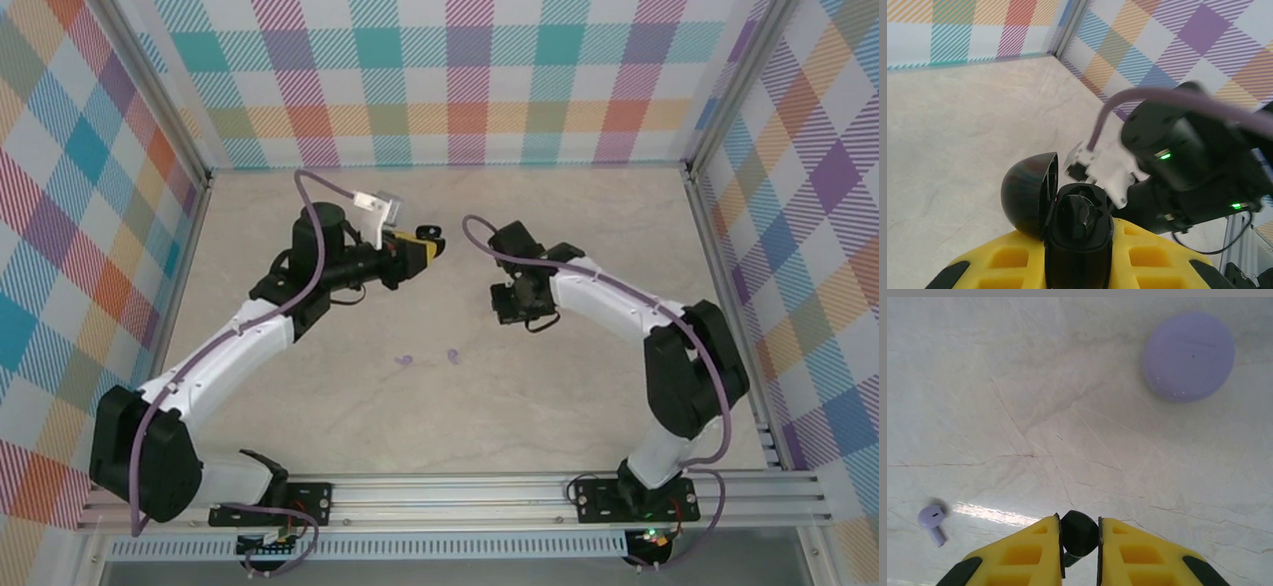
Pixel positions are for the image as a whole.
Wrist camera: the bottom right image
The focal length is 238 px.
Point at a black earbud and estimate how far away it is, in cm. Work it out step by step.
Pixel: (1079, 529)
Edge pixels: (1079, 512), (1079, 559)
Apparent size = 559 - 512 = 47 px
True size ≈ 1.6 cm
Depth = focal length * true size / apparent size = 238 * 1.6 / 47 = 8.1 cm
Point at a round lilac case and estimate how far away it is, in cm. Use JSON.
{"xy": [1188, 356], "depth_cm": 12.8}
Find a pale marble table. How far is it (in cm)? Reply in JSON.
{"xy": [1068, 405], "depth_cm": 15.7}
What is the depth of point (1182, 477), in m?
0.16
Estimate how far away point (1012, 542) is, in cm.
7.0
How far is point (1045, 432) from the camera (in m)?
0.16
